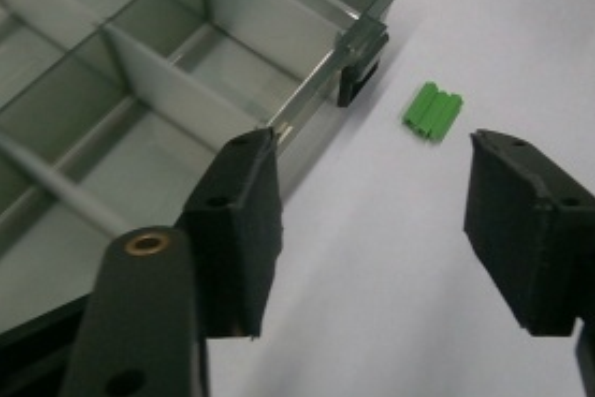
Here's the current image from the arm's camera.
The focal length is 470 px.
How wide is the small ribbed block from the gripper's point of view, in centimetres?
2 cm

